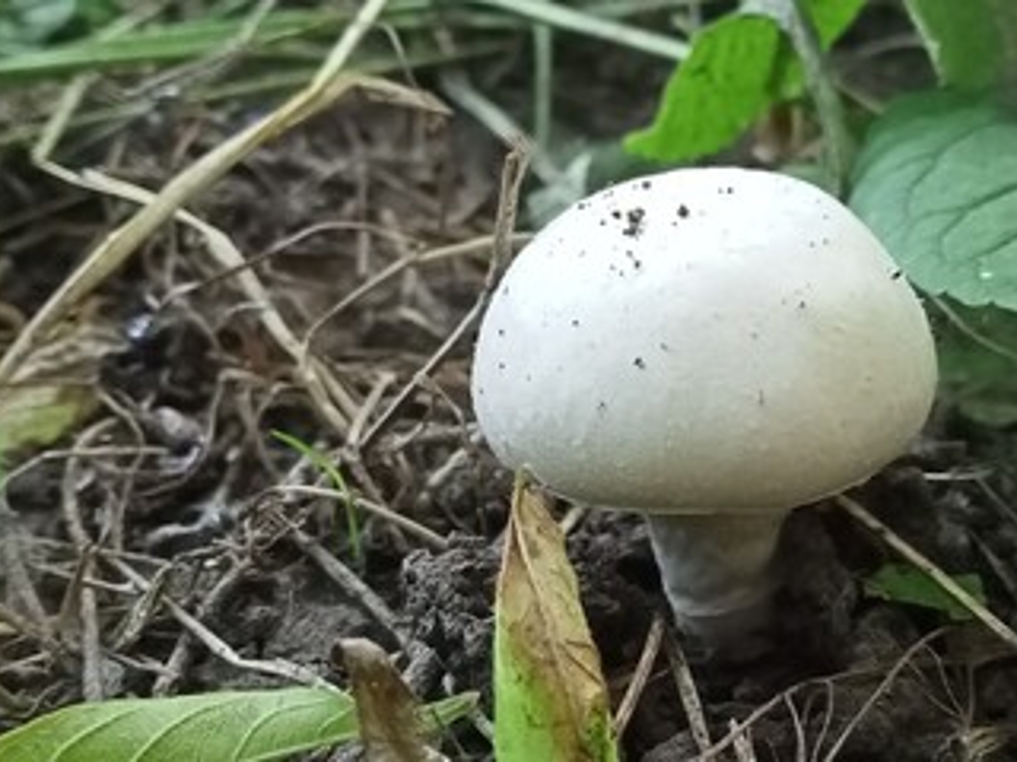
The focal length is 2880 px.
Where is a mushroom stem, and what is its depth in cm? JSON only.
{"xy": [719, 576], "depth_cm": 38.5}
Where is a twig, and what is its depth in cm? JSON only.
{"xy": [475, 309], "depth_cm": 41.8}
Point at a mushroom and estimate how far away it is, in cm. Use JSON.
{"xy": [703, 373], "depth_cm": 34.7}
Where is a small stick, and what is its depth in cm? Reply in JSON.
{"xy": [373, 509], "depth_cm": 40.8}
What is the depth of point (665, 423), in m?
0.346
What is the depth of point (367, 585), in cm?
40.8
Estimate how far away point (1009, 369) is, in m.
0.435
